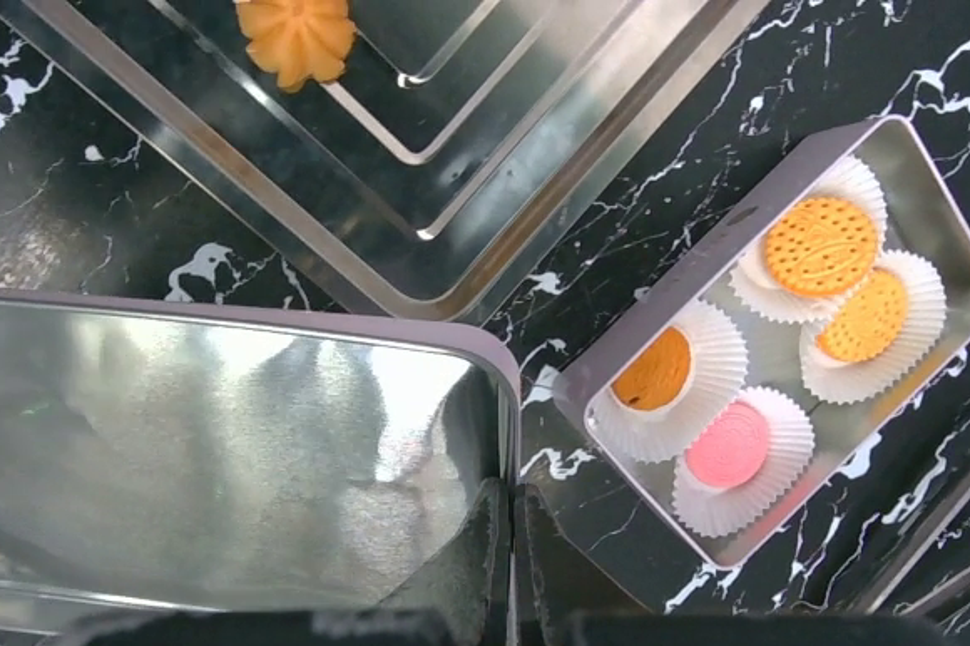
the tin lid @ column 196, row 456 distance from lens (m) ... 0.150
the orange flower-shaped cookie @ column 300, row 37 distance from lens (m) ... 0.249
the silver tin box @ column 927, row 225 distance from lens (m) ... 0.311
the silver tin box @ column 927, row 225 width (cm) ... 12.4
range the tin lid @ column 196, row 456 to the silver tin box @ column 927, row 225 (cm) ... 32.9
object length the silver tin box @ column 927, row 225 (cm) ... 19.2
